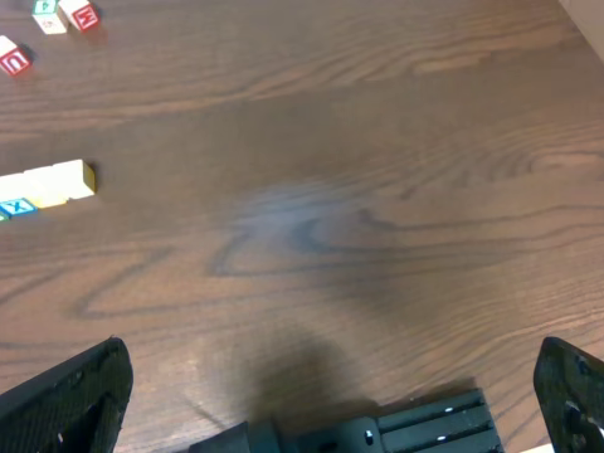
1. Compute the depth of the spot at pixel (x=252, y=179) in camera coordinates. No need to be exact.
19in
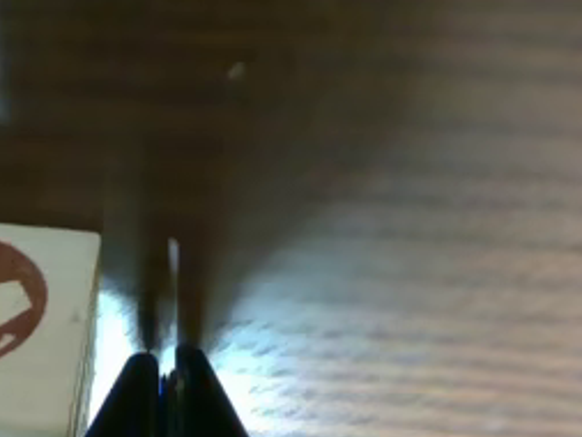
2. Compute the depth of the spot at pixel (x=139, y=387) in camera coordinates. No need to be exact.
3in
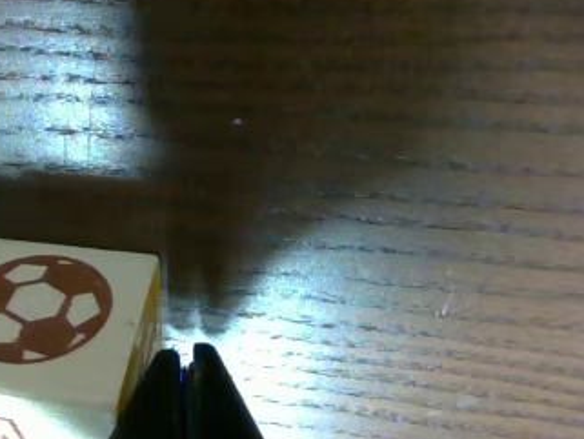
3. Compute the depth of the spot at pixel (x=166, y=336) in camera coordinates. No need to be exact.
4in
